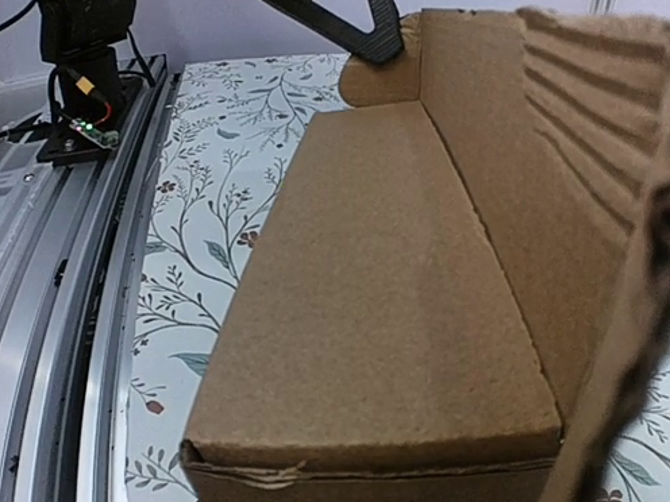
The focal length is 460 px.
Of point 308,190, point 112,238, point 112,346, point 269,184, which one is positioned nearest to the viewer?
point 308,190

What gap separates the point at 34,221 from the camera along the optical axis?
280 mm

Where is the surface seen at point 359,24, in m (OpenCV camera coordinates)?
(0.032, -0.329, 0.615)

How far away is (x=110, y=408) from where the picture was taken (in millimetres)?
194

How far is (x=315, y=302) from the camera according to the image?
0.250ft

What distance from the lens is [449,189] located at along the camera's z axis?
0.11m

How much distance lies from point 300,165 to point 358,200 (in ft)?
0.11

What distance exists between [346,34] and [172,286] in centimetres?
15.7

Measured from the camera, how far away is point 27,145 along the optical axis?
37.1 centimetres

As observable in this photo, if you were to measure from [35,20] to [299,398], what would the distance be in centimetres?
70.2

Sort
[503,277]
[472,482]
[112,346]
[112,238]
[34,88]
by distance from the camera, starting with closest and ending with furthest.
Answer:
1. [472,482]
2. [503,277]
3. [112,346]
4. [112,238]
5. [34,88]

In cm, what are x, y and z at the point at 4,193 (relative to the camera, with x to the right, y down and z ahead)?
(-26.9, -4.2, 30.7)

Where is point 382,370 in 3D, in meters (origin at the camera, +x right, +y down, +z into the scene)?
(0.006, 0.016, 0.062)

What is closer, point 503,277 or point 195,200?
point 503,277

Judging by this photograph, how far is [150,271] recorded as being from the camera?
250mm

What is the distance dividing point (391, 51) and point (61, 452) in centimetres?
23.2

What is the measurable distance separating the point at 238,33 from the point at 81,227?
0.42 metres

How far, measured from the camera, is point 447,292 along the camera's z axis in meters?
0.07

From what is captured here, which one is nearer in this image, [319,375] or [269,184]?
[319,375]

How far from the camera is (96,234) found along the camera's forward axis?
28.1 cm

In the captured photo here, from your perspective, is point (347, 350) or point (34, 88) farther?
point (34, 88)

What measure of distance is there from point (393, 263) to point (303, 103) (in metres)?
0.39

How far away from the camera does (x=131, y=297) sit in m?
0.24
